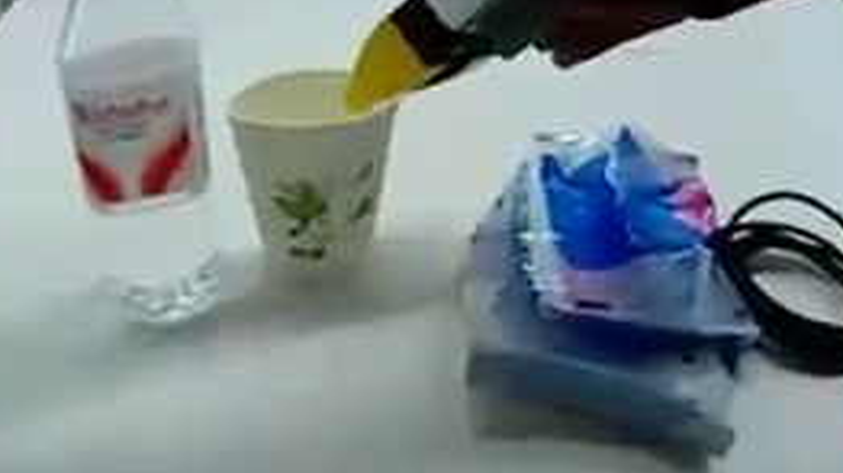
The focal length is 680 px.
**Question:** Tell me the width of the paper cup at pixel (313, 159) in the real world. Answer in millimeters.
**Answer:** 59 mm

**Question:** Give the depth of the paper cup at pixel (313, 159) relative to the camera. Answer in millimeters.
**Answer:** 258 mm

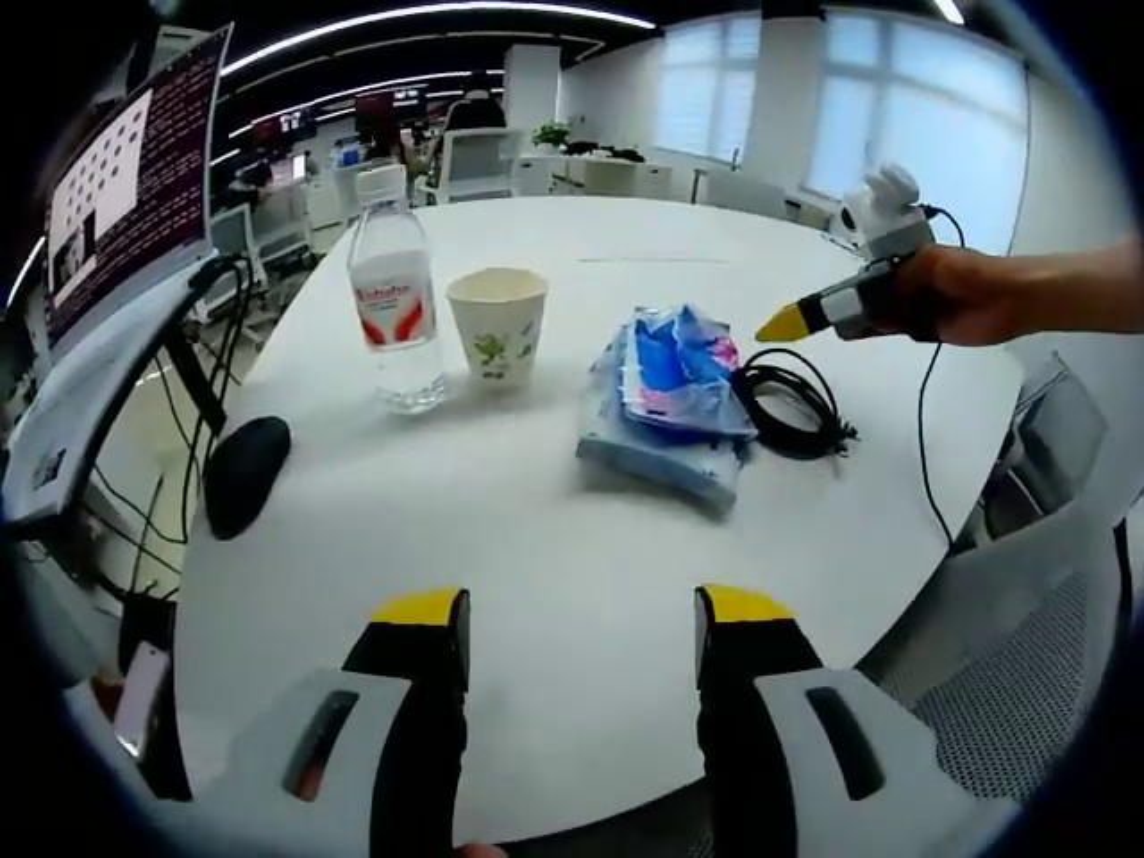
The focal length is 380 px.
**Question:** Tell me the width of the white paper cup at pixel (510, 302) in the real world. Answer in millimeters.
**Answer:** 60 mm

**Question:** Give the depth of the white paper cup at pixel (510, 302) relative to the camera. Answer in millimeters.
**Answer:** 233 mm

